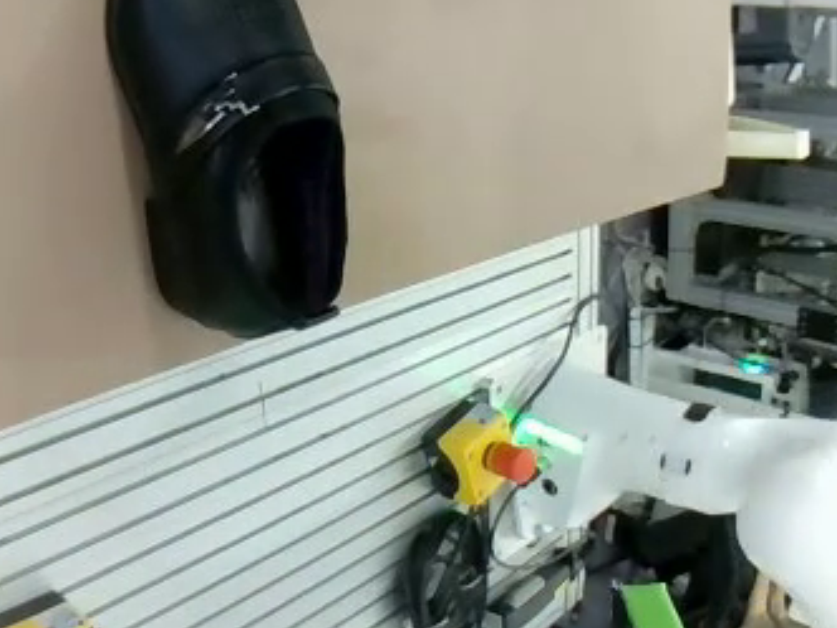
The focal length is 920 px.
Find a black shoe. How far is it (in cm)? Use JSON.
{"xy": [225, 81], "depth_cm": 42.1}
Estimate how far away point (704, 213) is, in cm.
257.6
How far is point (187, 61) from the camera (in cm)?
42.5
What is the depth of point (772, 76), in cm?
268.9
